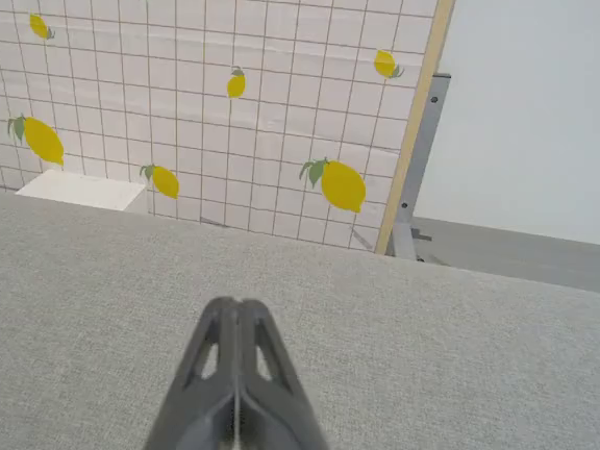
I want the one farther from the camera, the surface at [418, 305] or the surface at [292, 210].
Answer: The surface at [292, 210] is the farther one.
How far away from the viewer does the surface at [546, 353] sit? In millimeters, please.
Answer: Looks like 354 mm.
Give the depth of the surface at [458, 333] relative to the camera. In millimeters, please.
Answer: Roughly 356 mm.
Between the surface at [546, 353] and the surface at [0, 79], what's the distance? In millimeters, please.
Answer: Somewhere around 973 mm.
